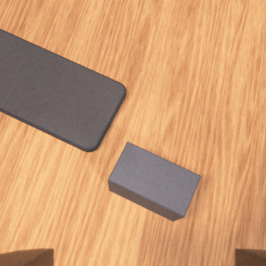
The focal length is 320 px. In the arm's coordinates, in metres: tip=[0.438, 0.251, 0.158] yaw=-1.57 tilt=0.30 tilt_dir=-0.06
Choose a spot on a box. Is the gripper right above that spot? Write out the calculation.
Box: pixel (153, 182)
Spot straight below the gripper: (131, 251)
Gap right in the image: about 0.014 m
Gap up in the image: about 0.049 m
Image right, in the arm's axes = (cos(yaw), sin(yaw)) = (cos(-1.57), sin(-1.57)) = (0.001, -1.000)
Image up, in the arm's axes = (-sin(yaw), cos(yaw)) = (1.000, 0.001)
Move = gap right * image right + gap up * image up = 0.014 * (0.001, -1.000) + 0.049 * (1.000, 0.001) = (0.049, -0.014) m
Target = tip + move = (0.438, 0.251) + (0.049, -0.014) = (0.487, 0.237) m
Length of the move = sqrt(0.049^2 + (-0.014)^2) = 0.051 m
Lined up (within 0.02 m)? 0.051 >= 0.02, so no
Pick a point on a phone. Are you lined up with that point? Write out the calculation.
Phone: pixel (40, 88)
Spot straight below the gripper: (131, 251)
Gap right in the image: about -0.086 m
Gap up in the image: about 0.145 m
Image right, in the arm's axes = (cos(yaw), sin(yaw)) = (cos(-1.57), sin(-1.57)) = (0.001, -1.000)
Image up, in the arm's axes = (-sin(yaw), cos(yaw)) = (1.000, 0.001)
Move = gap right * image right + gap up * image up = -0.086 * (0.001, -1.000) + 0.145 * (1.000, 0.001) = (0.145, 0.086) m
Target = tip + move = (0.438, 0.251) + (0.145, 0.086) = (0.583, 0.337) m
Length of the move = sqrt(0.145^2 + 0.086^2) = 0.169 m
Lined up (within 0.02 m)? 0.169 >= 0.02, so no
